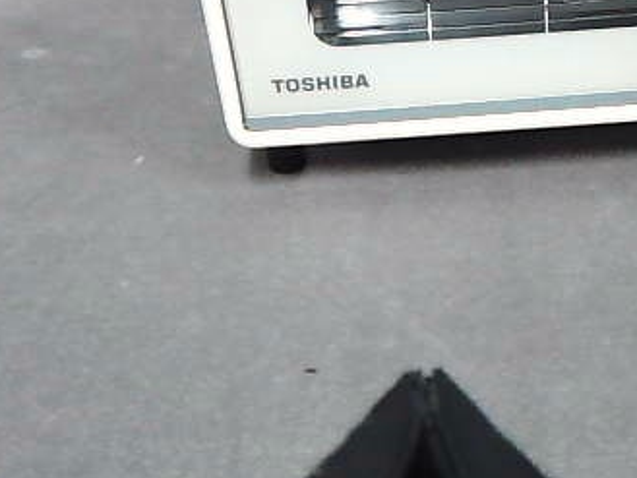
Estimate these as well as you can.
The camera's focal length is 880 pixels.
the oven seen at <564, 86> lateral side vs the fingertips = right
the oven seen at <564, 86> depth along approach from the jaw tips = 27.7 centimetres
